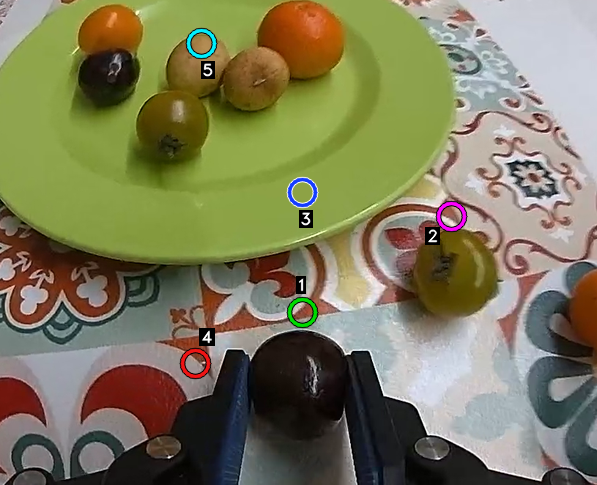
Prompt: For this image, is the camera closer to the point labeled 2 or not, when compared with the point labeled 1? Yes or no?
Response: No

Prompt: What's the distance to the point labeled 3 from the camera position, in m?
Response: 0.151 m

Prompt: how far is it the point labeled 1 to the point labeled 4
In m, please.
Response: 0.038 m

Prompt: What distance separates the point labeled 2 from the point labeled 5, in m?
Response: 0.125 m

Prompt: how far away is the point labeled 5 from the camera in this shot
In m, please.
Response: 0.174 m

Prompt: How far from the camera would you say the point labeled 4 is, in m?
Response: 0.133 m

